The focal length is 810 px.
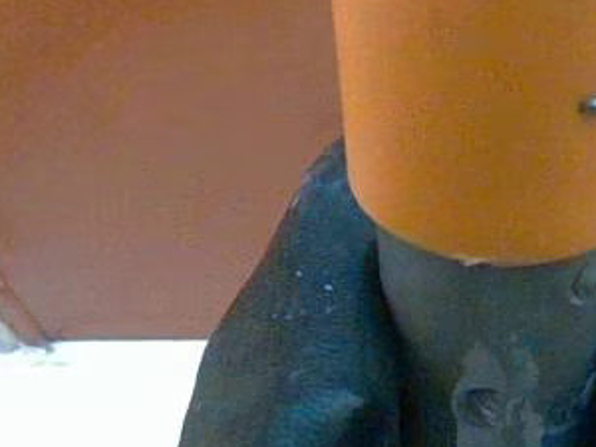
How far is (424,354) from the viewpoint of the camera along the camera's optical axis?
0.067 meters

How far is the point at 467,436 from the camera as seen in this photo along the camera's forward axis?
0.071 metres

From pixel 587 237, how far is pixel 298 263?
0.077 ft

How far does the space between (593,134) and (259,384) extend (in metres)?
0.030

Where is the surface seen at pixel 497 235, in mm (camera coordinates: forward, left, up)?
(56, -14, -1)

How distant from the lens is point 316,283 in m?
0.066

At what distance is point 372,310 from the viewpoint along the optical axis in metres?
0.066

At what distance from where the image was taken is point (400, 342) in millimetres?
69

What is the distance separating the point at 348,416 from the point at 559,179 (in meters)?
0.023

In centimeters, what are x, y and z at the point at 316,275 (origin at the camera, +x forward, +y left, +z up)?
(6.6, -0.2, -0.4)

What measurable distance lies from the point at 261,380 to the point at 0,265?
1032mm

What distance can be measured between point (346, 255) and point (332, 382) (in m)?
0.011

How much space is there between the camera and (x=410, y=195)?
2.26 inches

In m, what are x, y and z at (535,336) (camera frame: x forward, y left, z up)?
(0.062, -0.019, -0.009)

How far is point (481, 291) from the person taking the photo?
6.0cm

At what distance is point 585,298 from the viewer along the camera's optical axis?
6.1 cm

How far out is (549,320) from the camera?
0.061 metres
